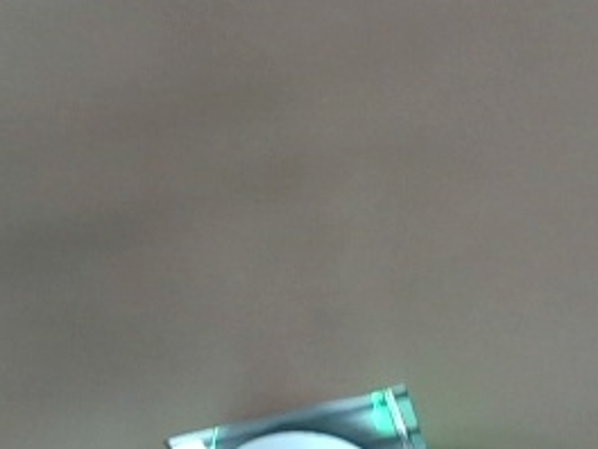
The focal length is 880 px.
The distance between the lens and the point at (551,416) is 67.7 cm.
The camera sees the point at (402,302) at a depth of 62.3 cm.
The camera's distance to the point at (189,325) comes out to 63.7 cm.
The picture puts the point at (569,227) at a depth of 58.8 cm.
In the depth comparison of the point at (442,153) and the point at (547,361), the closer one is the point at (442,153).
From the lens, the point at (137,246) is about 60.2 cm away.
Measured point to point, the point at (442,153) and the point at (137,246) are 21.5 cm apart.
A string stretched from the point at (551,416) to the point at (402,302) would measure 15.9 cm.
